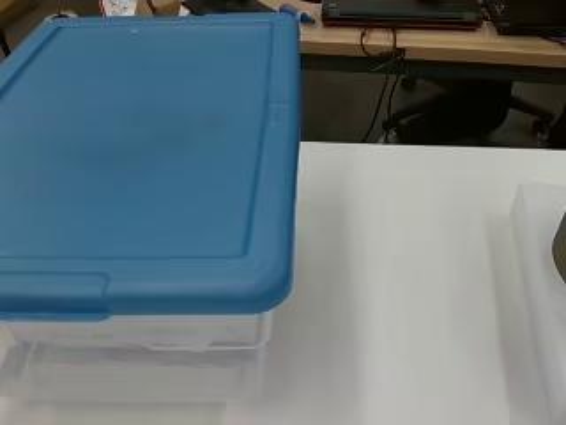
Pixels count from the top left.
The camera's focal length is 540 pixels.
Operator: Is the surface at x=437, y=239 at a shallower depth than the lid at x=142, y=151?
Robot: no
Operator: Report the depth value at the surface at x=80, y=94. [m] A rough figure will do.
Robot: approximately 0.49 metres
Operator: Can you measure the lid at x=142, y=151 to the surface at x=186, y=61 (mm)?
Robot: approximately 152 millimetres
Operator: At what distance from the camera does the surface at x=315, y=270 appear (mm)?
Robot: approximately 600 millimetres
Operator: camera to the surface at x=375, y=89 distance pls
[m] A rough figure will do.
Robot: approximately 2.46 metres
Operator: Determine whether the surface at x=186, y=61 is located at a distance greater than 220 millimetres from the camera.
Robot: yes
